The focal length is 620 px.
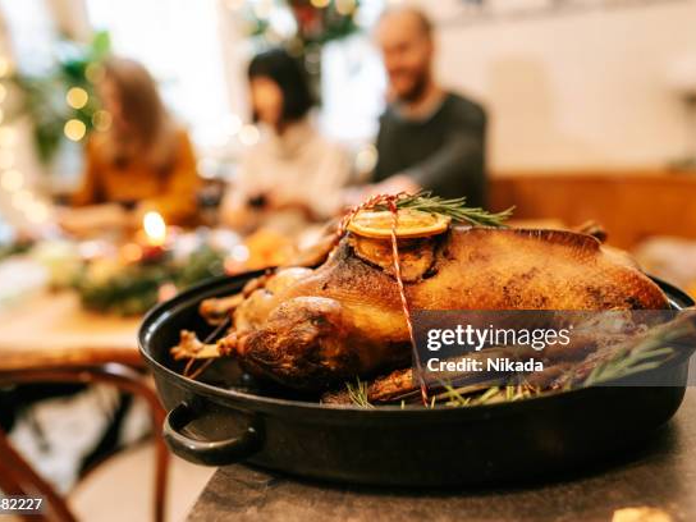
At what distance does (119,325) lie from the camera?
151 centimetres

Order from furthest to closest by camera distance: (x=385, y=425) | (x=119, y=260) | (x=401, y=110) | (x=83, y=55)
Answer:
(x=83, y=55) > (x=401, y=110) > (x=119, y=260) > (x=385, y=425)

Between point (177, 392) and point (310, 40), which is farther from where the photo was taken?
point (310, 40)

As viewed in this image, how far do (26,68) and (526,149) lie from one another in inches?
134

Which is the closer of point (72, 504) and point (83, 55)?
point (72, 504)

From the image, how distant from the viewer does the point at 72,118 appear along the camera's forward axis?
3.97 metres

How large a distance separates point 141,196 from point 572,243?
2605mm

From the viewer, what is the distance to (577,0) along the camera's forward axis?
9.89 feet

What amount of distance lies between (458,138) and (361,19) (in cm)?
134

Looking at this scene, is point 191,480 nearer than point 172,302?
No

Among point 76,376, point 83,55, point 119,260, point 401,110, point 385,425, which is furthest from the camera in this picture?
point 83,55

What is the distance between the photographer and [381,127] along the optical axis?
2951 millimetres

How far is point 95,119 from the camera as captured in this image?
3972mm

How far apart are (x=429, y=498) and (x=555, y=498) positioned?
11cm

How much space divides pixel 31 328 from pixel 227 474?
114 cm

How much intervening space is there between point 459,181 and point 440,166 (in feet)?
0.39

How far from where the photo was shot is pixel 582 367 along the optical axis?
1.77 feet

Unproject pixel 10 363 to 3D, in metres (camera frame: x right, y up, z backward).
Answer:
(-0.77, -0.24, -1.41)

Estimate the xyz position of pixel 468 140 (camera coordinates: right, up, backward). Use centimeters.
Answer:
(49, 49, -251)

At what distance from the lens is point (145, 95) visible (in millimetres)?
2772

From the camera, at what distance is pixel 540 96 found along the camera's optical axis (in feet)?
10.6

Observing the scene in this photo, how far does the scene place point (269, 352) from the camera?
59cm

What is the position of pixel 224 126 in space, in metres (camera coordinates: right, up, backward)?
(-0.89, 0.97, -4.44)
